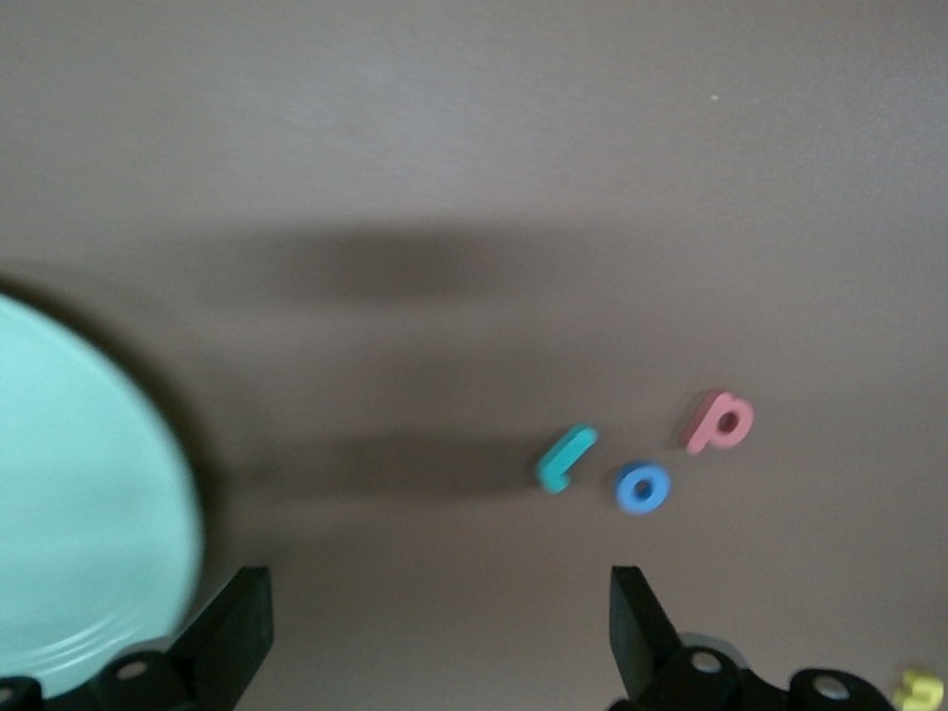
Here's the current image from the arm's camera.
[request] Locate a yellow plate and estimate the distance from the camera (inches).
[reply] not found
[request] Quick one: fingertip distance to the green plate, in inches? Leave out the unit.
[reply] 6.7
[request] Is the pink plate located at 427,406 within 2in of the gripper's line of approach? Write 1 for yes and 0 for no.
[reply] no pink plate visible
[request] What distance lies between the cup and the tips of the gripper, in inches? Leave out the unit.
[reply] cup not visible
